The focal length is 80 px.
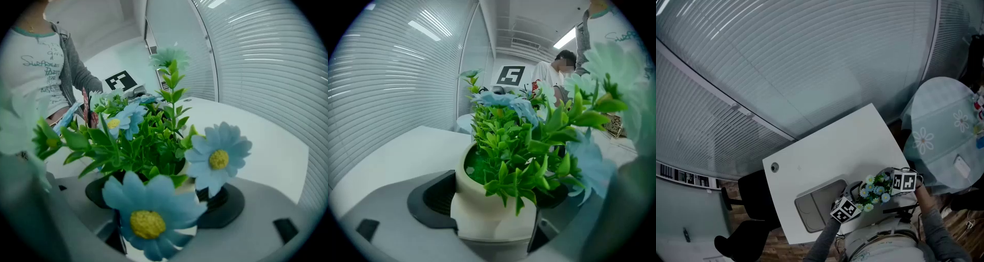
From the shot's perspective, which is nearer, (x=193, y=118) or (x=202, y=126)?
(x=202, y=126)

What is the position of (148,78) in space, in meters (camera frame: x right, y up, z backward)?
(-0.433, 1.537, -2.052)

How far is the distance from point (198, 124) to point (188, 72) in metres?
0.713

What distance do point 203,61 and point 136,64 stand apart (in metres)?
2.167

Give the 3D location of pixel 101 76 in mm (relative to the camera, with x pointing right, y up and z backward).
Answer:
(-1805, 1605, -1718)

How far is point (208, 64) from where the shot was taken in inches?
16.91

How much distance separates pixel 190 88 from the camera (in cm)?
80.8

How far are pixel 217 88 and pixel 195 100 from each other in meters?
0.182

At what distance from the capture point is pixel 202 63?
0.475m

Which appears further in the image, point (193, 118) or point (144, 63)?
point (144, 63)

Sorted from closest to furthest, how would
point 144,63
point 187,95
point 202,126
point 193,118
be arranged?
point 202,126
point 193,118
point 187,95
point 144,63

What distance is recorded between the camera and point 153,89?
2.238 m

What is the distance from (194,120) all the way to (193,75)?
60.6cm

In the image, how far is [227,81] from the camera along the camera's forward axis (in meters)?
0.377

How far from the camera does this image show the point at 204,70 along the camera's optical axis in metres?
0.499

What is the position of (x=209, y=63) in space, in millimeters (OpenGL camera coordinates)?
(321, 476, -420)

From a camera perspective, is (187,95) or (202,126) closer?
(202,126)

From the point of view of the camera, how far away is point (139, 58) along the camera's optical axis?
5.619 feet

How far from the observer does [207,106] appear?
16.48 inches

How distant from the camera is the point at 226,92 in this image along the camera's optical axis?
0.429 metres

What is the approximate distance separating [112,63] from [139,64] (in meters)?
0.812

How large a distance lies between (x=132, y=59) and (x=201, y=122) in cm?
261.8

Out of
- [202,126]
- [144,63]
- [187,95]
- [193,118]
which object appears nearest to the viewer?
[202,126]
